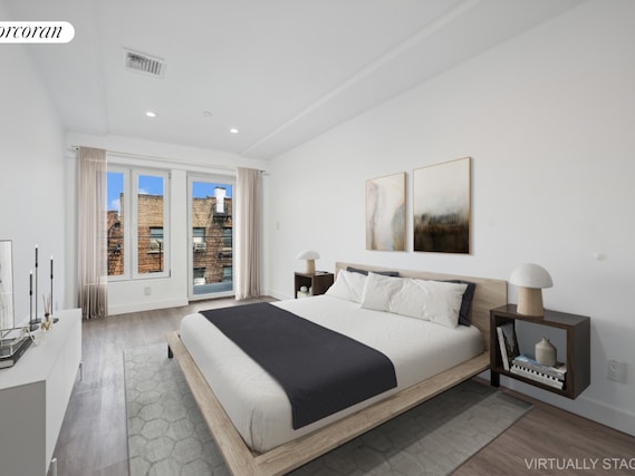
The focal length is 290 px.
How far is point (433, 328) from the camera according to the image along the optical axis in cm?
238

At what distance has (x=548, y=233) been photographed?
7.24 feet

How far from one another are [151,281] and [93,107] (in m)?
2.76

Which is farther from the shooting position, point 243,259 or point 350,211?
point 243,259

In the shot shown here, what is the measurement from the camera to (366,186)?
3666mm

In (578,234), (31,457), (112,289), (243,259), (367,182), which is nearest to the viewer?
(31,457)

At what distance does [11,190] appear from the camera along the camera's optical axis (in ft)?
7.06

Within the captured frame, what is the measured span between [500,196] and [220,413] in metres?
2.62

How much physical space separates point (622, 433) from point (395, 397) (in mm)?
1486

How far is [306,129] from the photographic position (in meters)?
4.27

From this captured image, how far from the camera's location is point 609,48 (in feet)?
6.35

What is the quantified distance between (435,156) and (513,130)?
674 mm

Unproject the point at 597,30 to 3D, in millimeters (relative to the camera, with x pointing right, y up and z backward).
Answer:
(1878, 1394, -1981)

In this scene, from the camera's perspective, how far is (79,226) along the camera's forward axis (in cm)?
412

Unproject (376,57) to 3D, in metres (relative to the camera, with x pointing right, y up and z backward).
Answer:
(0.54, 1.65, -2.64)

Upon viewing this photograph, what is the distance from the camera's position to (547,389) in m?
1.97

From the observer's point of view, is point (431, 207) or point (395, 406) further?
point (431, 207)

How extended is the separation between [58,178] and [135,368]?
9.14 feet

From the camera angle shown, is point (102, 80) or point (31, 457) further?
point (102, 80)

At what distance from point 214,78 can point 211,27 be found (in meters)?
0.75

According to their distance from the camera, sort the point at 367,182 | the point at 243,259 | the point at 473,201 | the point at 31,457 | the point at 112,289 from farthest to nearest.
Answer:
the point at 243,259
the point at 112,289
the point at 367,182
the point at 473,201
the point at 31,457

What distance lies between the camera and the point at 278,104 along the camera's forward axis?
3.51 metres

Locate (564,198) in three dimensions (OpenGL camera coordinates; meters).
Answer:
(1.78, 0.28, -2.13)
